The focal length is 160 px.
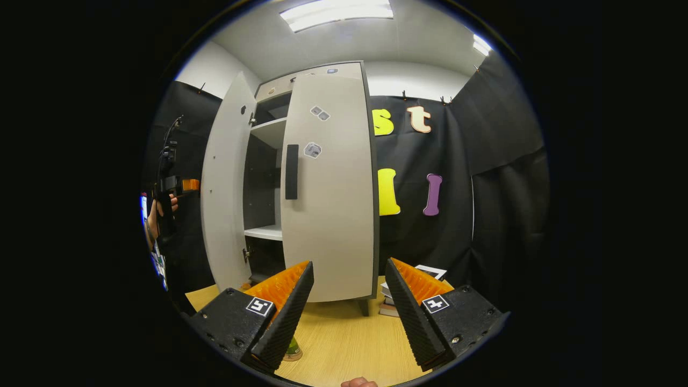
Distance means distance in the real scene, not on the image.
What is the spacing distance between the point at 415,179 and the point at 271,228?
0.801 meters

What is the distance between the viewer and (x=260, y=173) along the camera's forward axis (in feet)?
2.069

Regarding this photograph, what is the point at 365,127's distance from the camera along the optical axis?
358 millimetres

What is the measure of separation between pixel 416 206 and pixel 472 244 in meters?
0.554

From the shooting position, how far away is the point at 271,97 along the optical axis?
44.3 cm

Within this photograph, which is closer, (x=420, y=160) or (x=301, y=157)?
(x=301, y=157)

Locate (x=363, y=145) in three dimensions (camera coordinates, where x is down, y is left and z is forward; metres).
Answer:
(-0.163, -0.045, 0.359)

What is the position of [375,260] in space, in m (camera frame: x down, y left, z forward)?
(0.149, -0.077, 0.371)

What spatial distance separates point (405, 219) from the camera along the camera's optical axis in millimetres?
869

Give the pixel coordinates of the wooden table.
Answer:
[344,333]

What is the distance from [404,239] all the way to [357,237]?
0.614m

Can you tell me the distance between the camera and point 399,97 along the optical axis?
0.830m

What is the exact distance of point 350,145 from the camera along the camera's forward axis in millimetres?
357

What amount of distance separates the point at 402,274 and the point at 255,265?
665 mm

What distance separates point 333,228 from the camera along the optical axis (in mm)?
360

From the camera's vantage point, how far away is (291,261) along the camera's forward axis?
1.158 feet

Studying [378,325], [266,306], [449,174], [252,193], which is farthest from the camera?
[449,174]

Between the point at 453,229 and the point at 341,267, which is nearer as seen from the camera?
the point at 341,267
